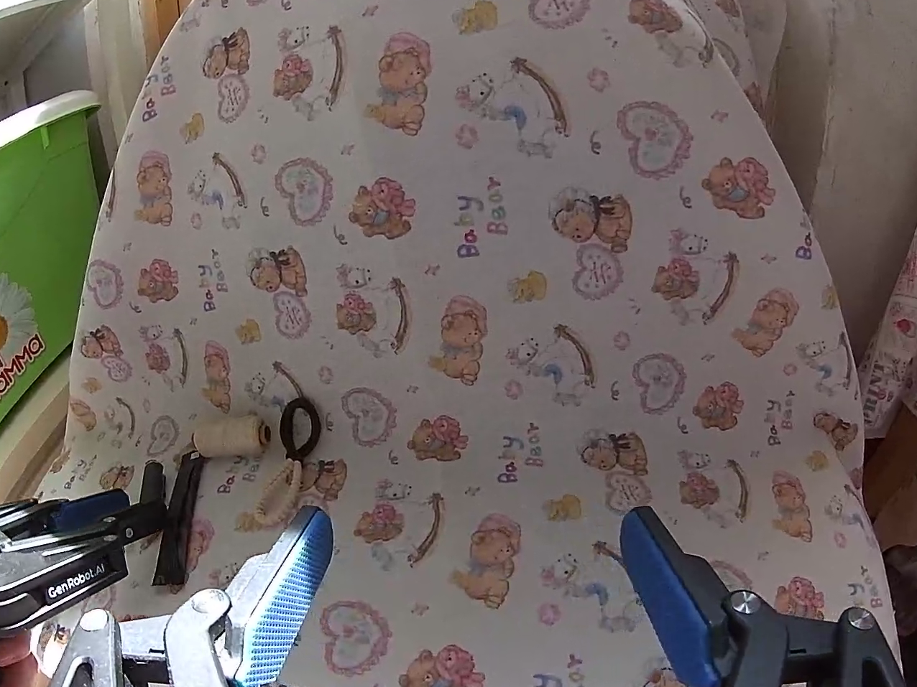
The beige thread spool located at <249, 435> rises 2 centimeters from the table.
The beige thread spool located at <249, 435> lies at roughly 24 centimeters from the camera.
